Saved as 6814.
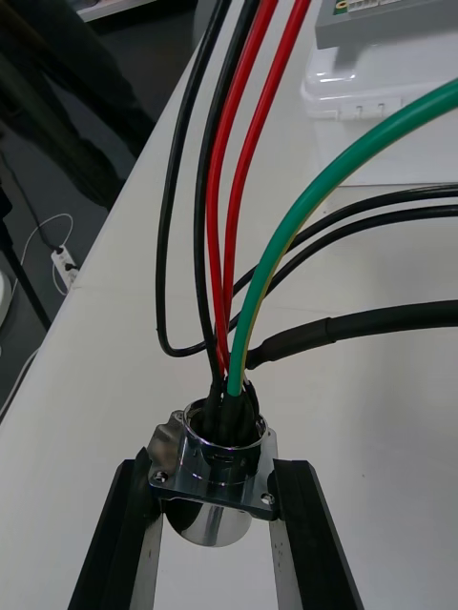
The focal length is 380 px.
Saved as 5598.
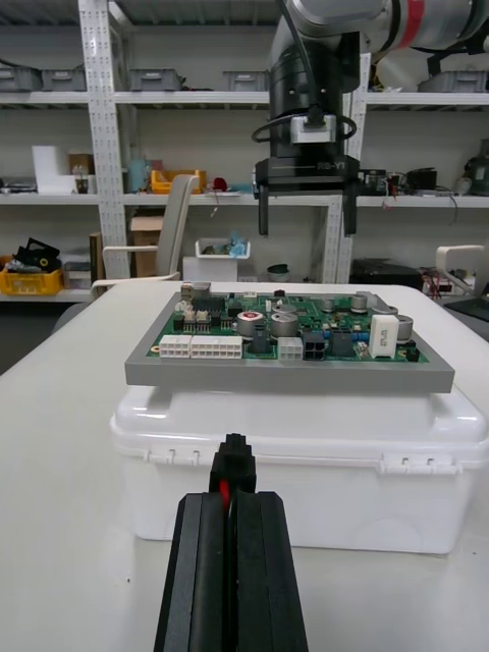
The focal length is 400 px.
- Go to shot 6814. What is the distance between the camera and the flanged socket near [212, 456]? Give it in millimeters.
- 100 mm
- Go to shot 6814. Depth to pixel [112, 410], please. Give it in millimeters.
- 314 mm
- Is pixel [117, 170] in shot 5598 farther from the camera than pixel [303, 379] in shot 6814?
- yes
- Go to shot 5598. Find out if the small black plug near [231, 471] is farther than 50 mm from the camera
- yes
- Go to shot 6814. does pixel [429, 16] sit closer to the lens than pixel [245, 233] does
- yes
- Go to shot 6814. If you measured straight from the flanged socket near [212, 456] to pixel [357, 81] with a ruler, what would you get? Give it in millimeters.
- 274 mm
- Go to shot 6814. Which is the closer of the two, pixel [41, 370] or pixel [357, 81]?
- pixel [357, 81]
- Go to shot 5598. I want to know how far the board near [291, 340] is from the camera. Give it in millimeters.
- 249 mm
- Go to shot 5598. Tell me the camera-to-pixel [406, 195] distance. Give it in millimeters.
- 2518 mm
